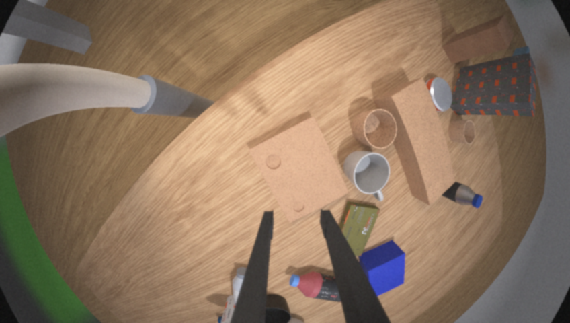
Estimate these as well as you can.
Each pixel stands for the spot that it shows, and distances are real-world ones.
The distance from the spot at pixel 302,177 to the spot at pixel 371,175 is 15 cm.
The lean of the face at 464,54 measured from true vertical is 0 deg.
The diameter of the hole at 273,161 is 3 cm.
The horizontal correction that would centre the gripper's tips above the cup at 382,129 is 19 cm.
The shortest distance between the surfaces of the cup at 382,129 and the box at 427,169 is 1 cm.
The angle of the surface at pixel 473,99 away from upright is 0 deg.
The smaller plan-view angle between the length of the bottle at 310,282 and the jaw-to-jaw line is 24 deg.
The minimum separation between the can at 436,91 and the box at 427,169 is 4 cm.
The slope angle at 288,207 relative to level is 0 deg.
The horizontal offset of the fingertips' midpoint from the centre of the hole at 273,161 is 3 cm.
